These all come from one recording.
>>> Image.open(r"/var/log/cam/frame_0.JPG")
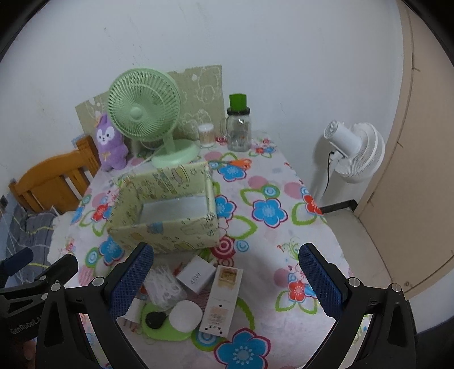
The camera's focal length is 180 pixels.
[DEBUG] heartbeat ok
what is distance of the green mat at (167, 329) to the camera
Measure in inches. About 8.2 in.
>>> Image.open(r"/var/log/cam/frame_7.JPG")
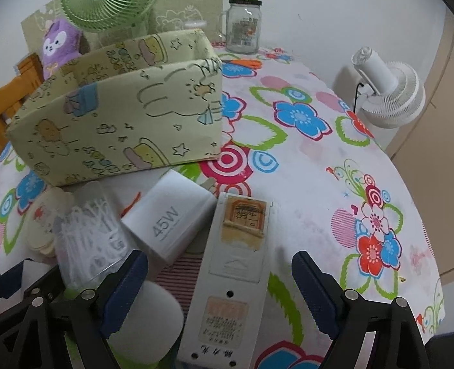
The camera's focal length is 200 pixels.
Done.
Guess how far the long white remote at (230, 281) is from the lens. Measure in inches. It's about 4.3 in away.
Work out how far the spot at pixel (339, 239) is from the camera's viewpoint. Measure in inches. That's 5.7 in.
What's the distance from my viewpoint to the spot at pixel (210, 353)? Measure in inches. Its depth is about 3.2 in.
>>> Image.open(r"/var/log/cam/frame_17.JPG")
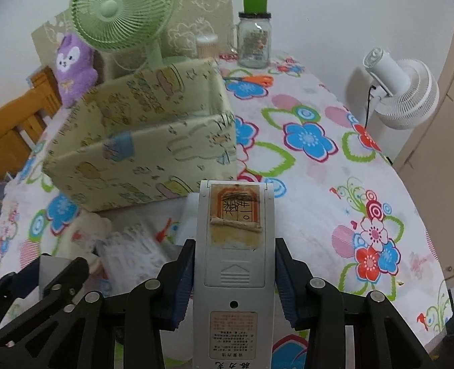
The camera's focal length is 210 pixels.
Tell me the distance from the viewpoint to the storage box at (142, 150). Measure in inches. Close to 6.1 in.
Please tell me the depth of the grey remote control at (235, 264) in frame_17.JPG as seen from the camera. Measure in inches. 3.9 in, roughly.
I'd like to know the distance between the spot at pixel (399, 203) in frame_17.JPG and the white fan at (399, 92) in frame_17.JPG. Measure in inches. The distance is about 19.8 in.
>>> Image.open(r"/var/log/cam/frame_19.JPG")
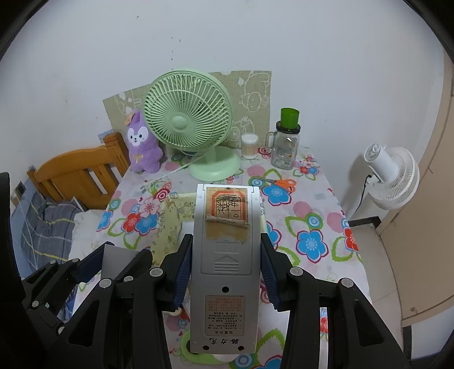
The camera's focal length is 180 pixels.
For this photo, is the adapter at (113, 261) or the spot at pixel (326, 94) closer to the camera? Closer: the adapter at (113, 261)
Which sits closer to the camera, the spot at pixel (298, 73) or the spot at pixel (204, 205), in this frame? Closer: the spot at pixel (204, 205)
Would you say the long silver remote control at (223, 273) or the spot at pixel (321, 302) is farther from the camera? The long silver remote control at (223, 273) sits farther back.
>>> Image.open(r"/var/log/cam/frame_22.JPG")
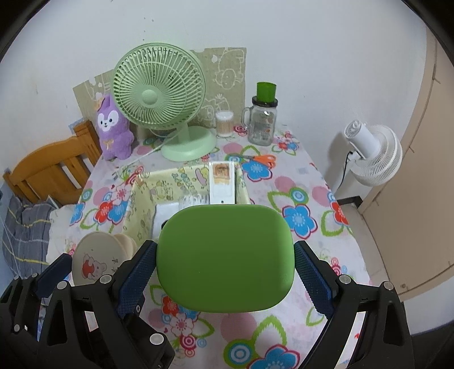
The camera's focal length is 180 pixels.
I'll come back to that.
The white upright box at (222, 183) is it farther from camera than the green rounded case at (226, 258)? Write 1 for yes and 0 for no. 1
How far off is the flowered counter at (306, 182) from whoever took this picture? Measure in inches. Somewhere near 16.0 in.
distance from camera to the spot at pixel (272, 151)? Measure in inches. Maybe 19.2 in.
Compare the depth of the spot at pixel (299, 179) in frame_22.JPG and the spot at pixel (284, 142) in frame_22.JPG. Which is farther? The spot at pixel (284, 142) in frame_22.JPG is the more distant one.
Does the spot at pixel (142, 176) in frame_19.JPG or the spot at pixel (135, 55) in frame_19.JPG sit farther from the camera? The more distant is the spot at pixel (142, 176) in frame_19.JPG.
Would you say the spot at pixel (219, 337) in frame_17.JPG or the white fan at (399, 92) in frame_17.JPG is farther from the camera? Looks like the white fan at (399, 92) in frame_17.JPG.
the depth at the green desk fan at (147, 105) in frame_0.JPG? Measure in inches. Its depth is about 13.5 in.
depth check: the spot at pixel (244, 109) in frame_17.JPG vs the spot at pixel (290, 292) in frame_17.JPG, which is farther the spot at pixel (244, 109) in frame_17.JPG
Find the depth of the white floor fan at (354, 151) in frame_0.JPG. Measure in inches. Roughly 21.8 in from the viewpoint.
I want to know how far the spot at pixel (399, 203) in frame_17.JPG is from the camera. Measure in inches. 8.0 in or so.
